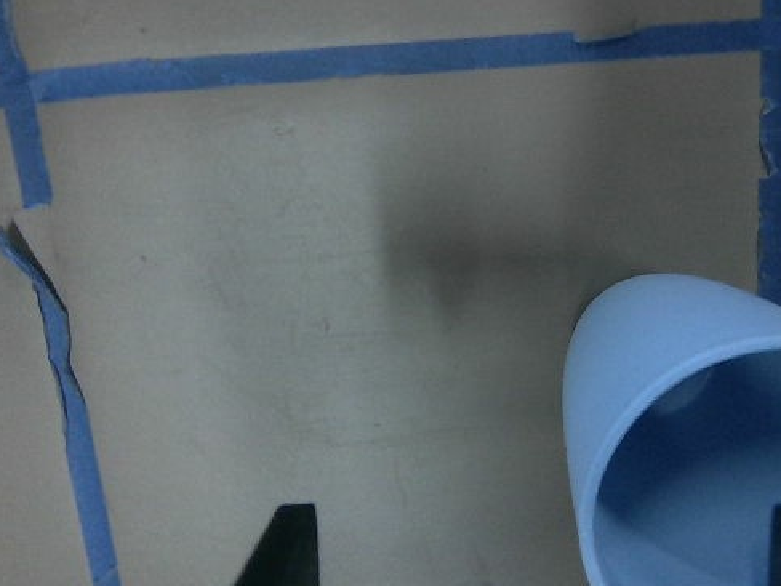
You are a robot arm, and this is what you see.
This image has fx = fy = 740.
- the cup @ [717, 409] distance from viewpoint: 249 mm
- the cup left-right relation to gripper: right
